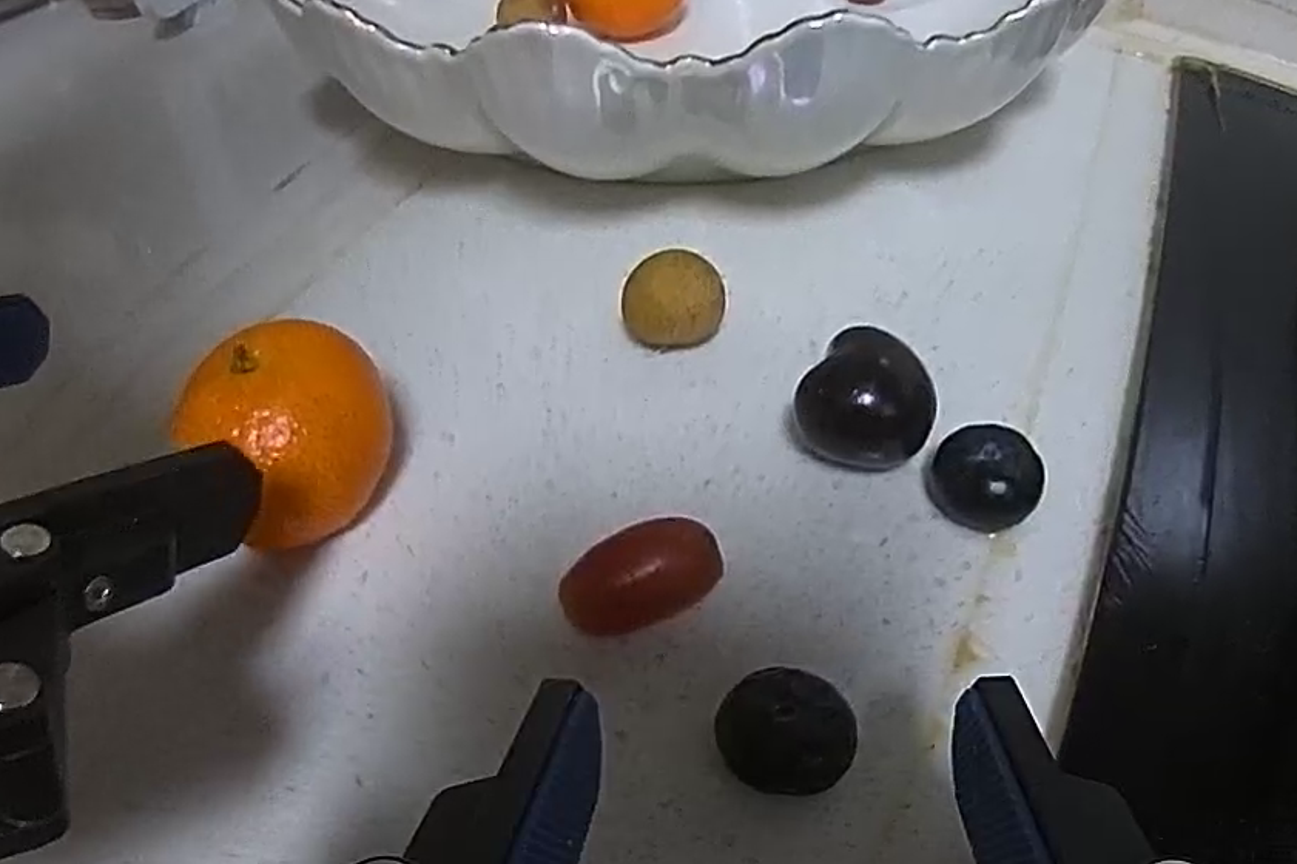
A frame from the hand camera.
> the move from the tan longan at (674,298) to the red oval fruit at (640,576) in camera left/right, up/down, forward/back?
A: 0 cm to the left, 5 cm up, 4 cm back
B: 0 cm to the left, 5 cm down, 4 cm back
B
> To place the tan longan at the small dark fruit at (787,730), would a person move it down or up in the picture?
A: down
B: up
A
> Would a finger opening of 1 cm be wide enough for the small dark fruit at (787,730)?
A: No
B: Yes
A
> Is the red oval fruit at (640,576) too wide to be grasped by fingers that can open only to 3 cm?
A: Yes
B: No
B
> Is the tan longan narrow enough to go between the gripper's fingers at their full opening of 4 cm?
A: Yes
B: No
A
